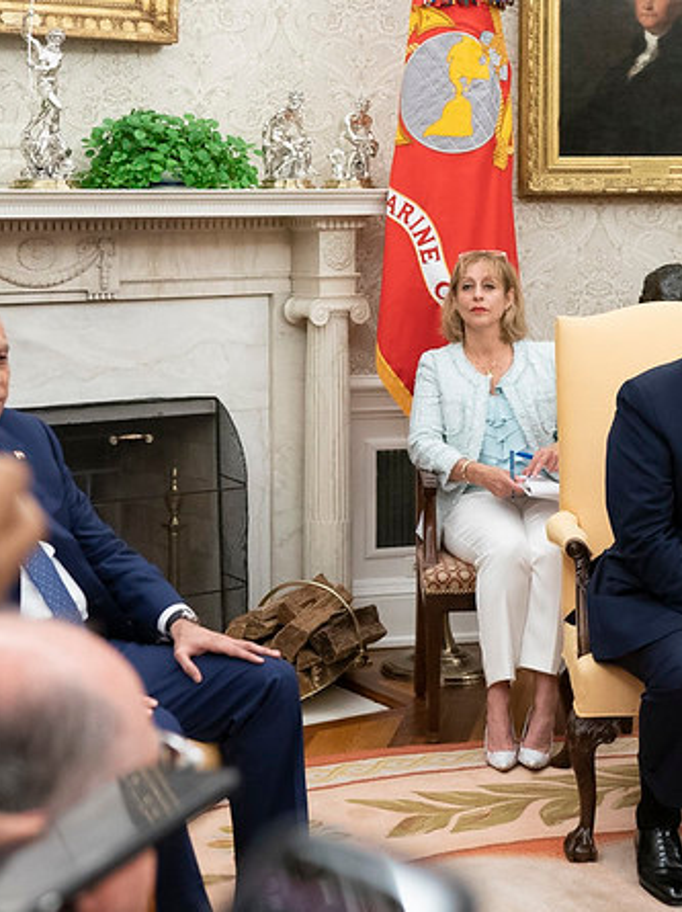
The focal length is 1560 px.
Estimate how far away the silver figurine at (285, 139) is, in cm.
517.6
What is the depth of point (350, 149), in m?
5.30
